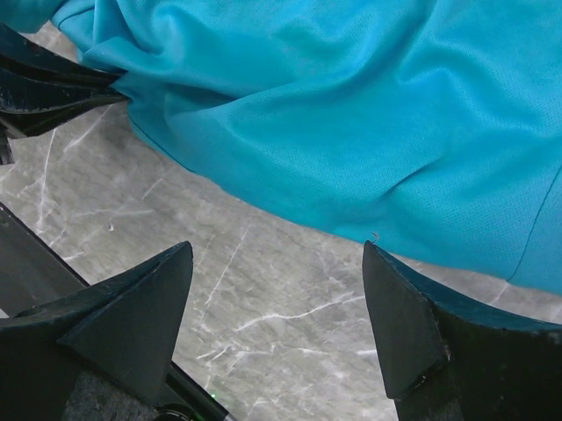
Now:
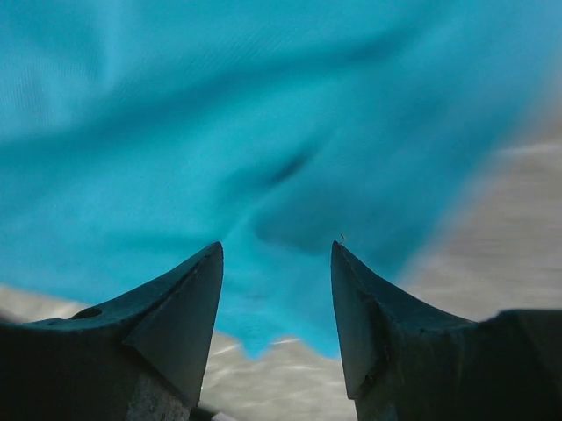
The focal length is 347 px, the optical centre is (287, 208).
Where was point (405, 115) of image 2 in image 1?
[393, 102]
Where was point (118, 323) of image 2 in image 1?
on the gripper
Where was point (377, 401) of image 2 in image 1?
on the gripper
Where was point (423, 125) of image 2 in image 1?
[406, 110]
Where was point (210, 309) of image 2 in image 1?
on the gripper
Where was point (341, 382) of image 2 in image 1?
[349, 374]
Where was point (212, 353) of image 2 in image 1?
[236, 329]
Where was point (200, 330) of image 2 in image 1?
on the gripper
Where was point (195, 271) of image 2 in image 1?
on the gripper
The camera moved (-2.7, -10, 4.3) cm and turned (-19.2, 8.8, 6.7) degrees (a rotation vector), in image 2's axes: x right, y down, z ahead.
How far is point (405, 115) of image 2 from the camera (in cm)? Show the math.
Match in image 1: (393, 102)
Lens distortion: small
Corrected for the turn = (393, 102) rotated by (19.2, -8.8, -6.7) degrees = (328, -50)
Parallax in y = -50 − 115 = -165 px
Pixels from centre = -50 − 208 = -258 px
Depth = (focal length × move down − pixels from centre × move ahead) / parallax = (347 × (-10) − (-258) × 4.3) / (-165) = (-3470 − (-1109.4)) / (-165) = -2360.6 / (-165) = 14.3 cm
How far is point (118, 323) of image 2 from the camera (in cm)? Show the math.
Match in image 1: it moves with the camera, so can't triangulate
Depth by eye ≈ 6.4 cm
